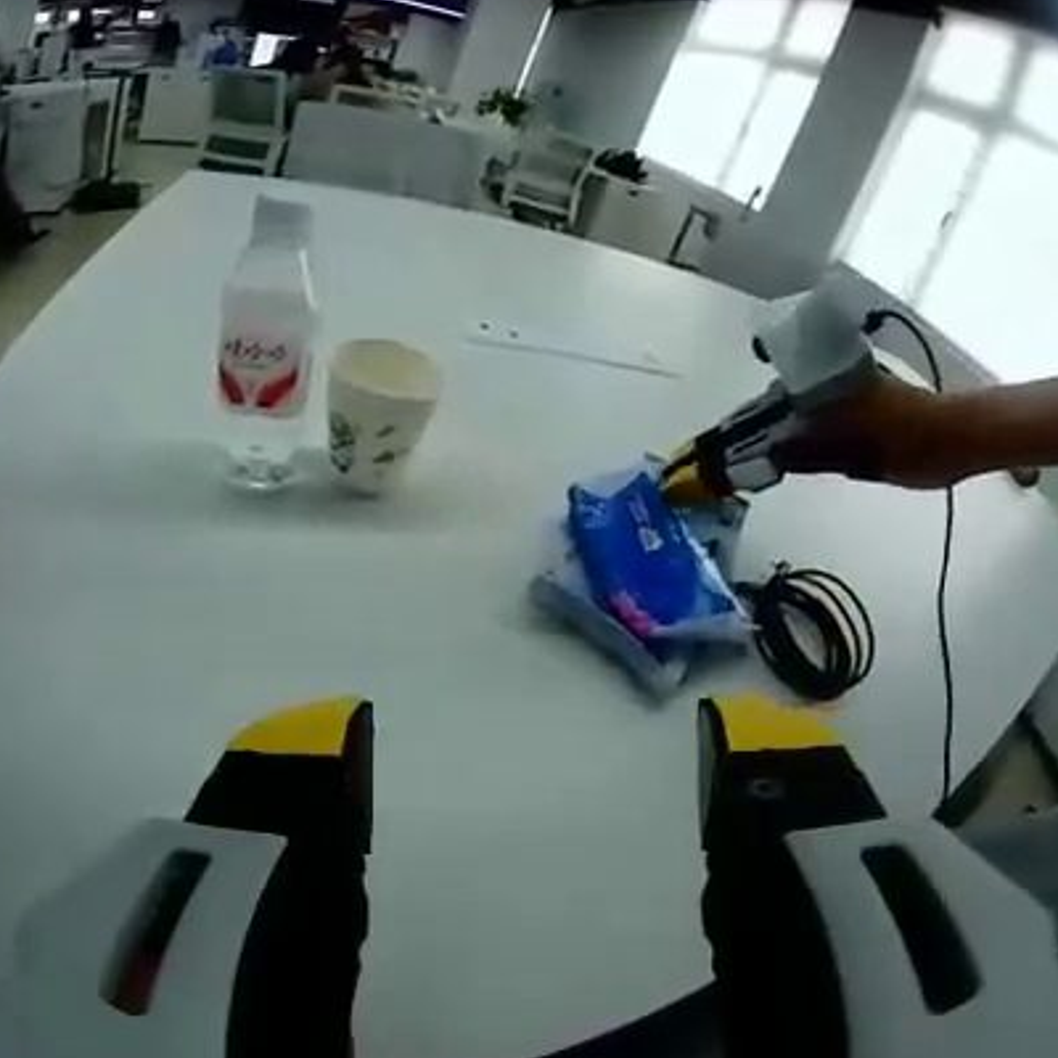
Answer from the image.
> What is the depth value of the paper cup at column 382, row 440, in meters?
0.317 meters.
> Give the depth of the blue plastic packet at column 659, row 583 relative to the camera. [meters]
0.334 meters.
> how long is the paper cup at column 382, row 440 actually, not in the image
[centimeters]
9.5 centimeters.
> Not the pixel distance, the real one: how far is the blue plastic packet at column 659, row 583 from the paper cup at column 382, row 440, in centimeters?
18.8 centimeters.
